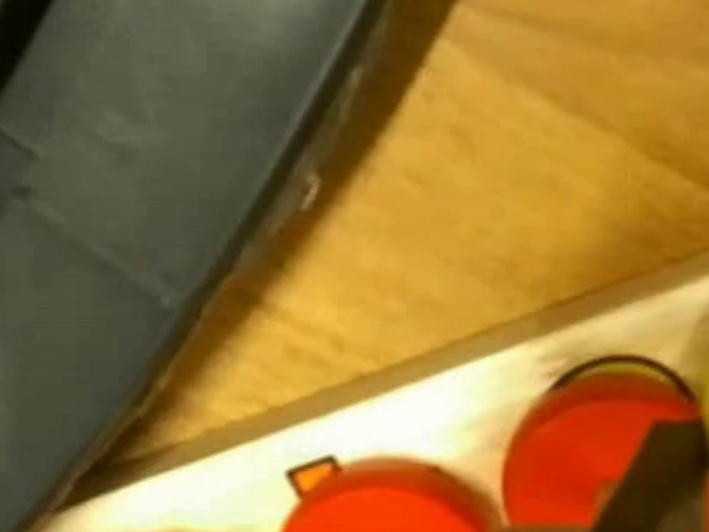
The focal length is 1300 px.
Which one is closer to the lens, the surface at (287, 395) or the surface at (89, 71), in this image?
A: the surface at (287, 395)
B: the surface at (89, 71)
B: the surface at (89, 71)
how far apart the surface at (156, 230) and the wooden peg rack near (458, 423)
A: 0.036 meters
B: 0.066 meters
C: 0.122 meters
B: 0.066 meters
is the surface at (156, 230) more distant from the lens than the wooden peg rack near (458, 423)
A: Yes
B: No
B: No
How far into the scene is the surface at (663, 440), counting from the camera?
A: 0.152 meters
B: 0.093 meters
A: 0.152 meters
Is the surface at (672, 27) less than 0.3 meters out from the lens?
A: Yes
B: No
A: Yes
